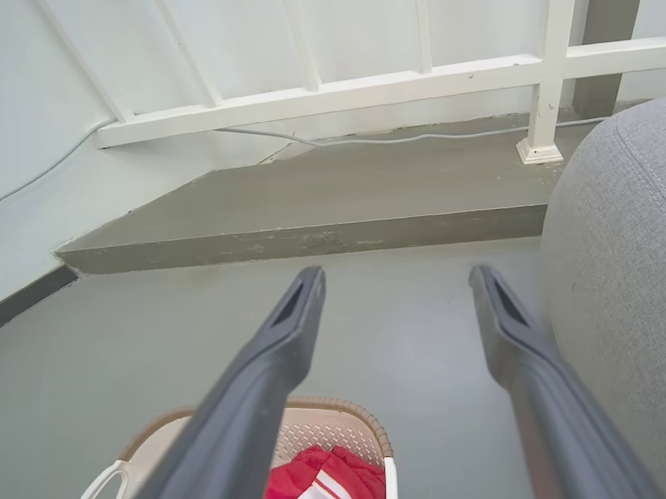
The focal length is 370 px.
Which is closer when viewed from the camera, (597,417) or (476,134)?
(597,417)

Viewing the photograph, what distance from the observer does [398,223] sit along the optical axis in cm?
65.0

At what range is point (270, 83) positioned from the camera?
2.957ft

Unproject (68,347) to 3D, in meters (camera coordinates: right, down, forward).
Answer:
(-0.490, 0.183, 0.744)

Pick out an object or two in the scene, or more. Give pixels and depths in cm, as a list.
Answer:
- basket (324, 429): 41.0 cm

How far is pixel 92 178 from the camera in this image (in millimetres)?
822

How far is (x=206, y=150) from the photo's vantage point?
0.923 metres

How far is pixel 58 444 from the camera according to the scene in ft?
1.966

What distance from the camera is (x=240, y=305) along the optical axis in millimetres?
697

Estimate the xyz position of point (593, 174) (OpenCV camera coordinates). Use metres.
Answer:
(0.226, -0.065, 0.292)

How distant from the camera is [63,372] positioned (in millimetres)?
704

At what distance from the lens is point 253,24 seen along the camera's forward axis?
0.809m

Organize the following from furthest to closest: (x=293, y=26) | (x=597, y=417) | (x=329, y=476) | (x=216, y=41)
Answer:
(x=216, y=41), (x=293, y=26), (x=329, y=476), (x=597, y=417)

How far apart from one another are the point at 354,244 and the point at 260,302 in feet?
0.654

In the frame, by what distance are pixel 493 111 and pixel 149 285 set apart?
0.849 meters

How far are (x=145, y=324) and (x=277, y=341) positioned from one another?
0.741m

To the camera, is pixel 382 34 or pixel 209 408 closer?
pixel 209 408

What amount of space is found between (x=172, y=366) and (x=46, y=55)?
0.584 meters
